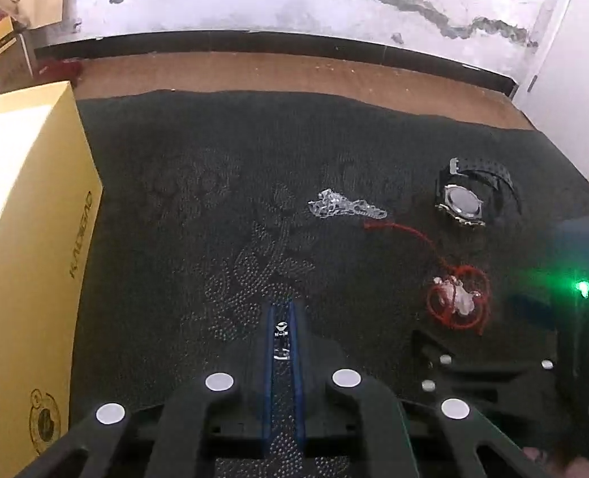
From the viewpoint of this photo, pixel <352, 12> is 49.0 in away.
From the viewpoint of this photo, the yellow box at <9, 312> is 4.5 in away.
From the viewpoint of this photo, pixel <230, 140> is 12.7 in away.
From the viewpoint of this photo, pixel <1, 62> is 31.3 in away.
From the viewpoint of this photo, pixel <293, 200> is 11.3 in away.
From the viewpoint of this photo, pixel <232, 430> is 2.7 in away.
